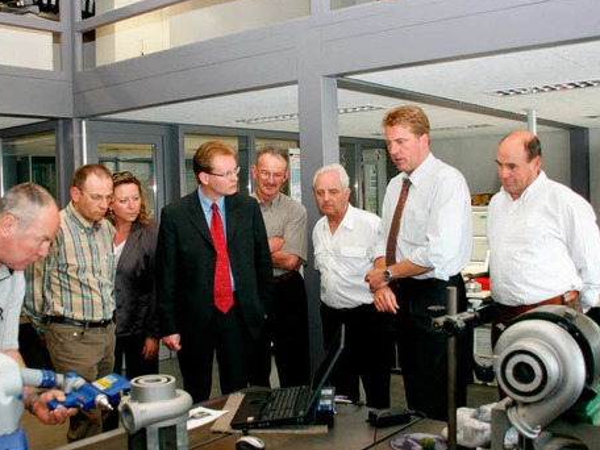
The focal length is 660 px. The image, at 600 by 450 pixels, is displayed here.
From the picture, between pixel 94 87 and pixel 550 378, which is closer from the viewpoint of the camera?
pixel 550 378

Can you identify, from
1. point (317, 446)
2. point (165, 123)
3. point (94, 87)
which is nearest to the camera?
point (317, 446)

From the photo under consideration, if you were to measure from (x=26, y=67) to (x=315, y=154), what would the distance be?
2163 mm

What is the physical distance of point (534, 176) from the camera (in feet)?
9.71

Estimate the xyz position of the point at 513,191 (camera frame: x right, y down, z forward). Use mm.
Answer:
(949, -150, 2995)

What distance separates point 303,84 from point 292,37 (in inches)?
9.9

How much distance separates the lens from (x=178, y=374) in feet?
16.6

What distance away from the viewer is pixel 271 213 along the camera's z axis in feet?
11.3

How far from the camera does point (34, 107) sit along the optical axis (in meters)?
4.16

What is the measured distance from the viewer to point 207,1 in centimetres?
529

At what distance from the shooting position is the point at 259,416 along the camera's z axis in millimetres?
1920

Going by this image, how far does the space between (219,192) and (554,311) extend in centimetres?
164

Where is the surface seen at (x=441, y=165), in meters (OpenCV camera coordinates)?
(0.59, -0.25, 2.79)

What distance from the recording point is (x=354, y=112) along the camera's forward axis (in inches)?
200

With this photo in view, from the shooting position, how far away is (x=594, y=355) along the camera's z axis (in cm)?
149

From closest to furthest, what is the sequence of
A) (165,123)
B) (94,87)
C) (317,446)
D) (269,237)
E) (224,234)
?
(317,446) < (224,234) < (269,237) < (94,87) < (165,123)

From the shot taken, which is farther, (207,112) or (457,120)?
(457,120)

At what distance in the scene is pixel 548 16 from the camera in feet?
8.39

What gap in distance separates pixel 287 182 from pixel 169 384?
4618mm

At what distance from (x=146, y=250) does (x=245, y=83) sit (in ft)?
3.30

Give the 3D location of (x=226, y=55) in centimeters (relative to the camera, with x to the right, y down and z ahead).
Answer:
(-39, -91, 352)

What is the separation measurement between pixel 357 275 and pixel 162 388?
4.95 ft

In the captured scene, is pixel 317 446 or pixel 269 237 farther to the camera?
pixel 269 237
